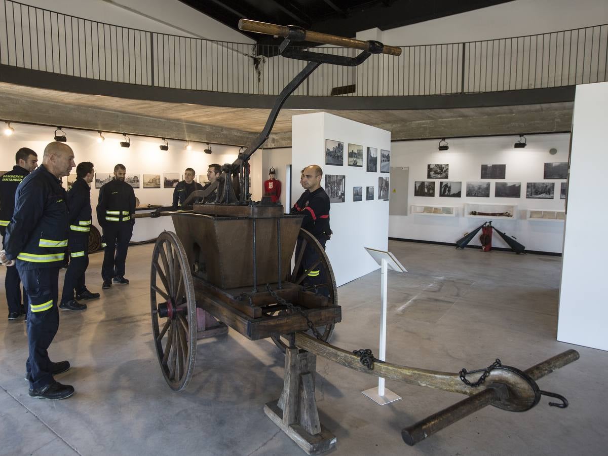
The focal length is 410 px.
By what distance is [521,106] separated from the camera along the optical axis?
8.48m

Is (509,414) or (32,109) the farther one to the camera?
(32,109)

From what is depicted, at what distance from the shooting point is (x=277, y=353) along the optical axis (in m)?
3.92

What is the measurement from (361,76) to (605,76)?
19.4ft

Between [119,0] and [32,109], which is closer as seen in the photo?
[32,109]

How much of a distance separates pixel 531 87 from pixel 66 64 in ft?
34.9

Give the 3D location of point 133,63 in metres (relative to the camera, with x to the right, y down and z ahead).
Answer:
(-4.51, -4.34, 10.58)

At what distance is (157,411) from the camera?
2.85 meters

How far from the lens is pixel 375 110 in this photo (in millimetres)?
8921

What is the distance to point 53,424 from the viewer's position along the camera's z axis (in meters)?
2.66

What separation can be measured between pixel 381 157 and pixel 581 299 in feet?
14.7

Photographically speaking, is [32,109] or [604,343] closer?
[604,343]

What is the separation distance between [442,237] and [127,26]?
1018cm

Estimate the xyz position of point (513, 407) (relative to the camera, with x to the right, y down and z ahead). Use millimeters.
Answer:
(754, 647, 1482)

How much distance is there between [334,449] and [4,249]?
2.66 meters

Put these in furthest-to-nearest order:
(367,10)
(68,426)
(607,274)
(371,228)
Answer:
(367,10) → (371,228) → (607,274) → (68,426)

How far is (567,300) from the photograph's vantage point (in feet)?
14.1

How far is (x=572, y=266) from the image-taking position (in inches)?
167

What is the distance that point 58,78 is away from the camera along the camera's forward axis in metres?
7.04

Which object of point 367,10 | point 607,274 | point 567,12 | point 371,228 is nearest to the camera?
point 607,274

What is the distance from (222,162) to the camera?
43.1ft

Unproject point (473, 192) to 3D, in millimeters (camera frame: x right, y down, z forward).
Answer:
(4563, -948, 11066)

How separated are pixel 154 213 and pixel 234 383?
2122mm
